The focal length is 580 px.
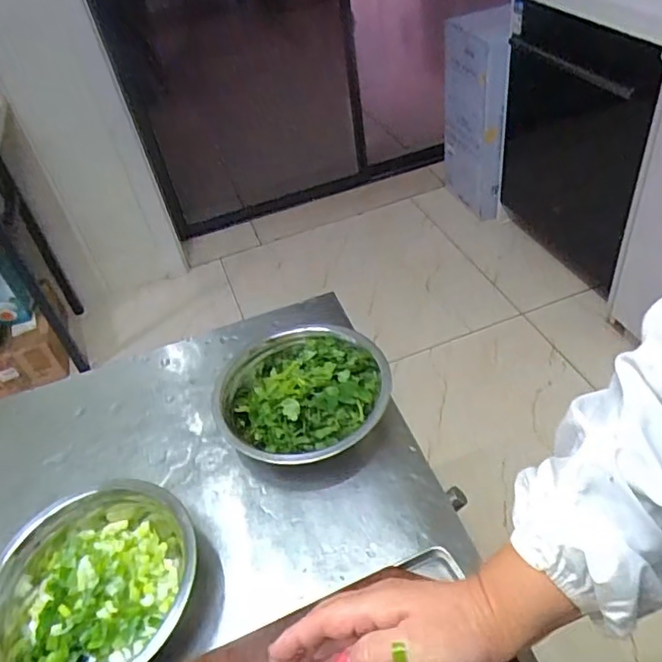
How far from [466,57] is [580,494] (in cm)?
184.0

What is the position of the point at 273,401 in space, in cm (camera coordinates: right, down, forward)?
(-5.5, 6.8, 55.6)

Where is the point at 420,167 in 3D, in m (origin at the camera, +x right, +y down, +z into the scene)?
(0.372, -0.682, 2.410)

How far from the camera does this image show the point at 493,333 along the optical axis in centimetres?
171.8

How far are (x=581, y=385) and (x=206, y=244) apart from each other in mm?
1391

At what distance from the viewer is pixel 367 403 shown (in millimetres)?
573

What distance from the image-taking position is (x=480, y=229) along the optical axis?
205.0cm

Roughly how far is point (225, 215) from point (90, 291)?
0.563 m

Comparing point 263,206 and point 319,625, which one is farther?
point 263,206

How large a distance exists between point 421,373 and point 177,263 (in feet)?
3.335

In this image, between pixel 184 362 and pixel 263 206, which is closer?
pixel 184 362

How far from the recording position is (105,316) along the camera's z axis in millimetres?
2059

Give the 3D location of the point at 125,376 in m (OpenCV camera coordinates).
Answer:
(-0.244, 0.054, 0.687)

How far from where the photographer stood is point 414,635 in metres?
0.335

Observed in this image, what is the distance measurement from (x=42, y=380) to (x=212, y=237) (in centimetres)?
80.3

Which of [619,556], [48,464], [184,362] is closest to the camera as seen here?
[619,556]

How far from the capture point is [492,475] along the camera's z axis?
1.442 metres

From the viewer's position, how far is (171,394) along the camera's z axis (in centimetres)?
65.8

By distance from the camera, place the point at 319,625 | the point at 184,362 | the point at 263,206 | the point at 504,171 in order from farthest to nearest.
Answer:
1. the point at 263,206
2. the point at 504,171
3. the point at 184,362
4. the point at 319,625

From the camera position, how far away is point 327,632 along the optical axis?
0.364 meters

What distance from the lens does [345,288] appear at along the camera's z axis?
194.7 cm

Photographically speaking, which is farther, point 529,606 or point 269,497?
point 269,497

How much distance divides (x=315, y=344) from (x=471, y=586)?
0.312m
